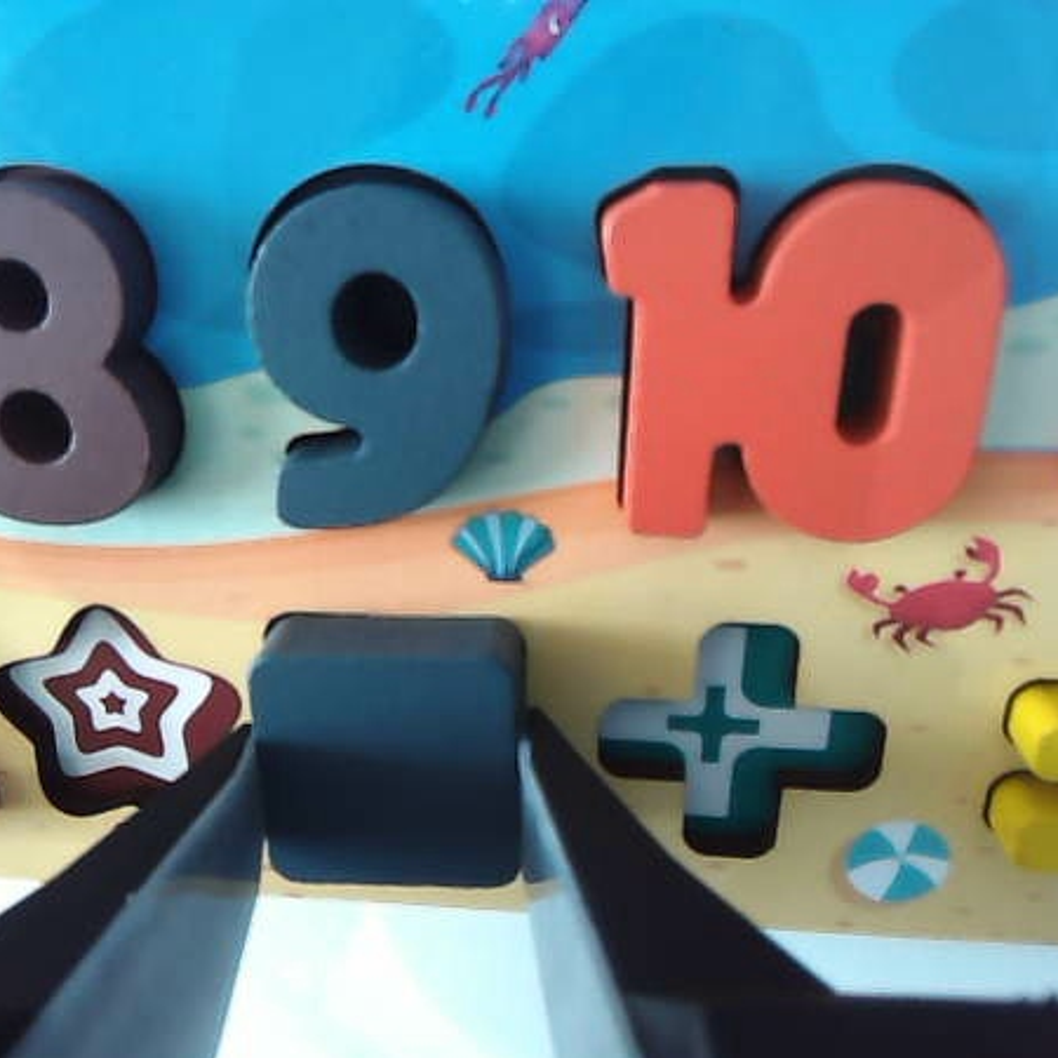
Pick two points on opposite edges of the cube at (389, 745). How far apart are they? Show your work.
Real span ≈ 3.2 cm
Edges: (389, 614), (389, 885)
Apparent span = 885 − 614 = 271 px
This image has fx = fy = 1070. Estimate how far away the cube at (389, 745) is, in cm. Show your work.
Distance = focal length × real span ÷ apparent span = 1070 × 3.2 ÷ 271 = 12.6 cm
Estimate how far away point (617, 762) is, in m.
0.145
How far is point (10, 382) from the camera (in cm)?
12.0
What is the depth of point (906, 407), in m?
0.111
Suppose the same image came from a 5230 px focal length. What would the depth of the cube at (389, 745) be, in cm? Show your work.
Distance = focal length × real span ÷ apparent span = 5230 × 3.2 ÷ 271 = 61.8 cm
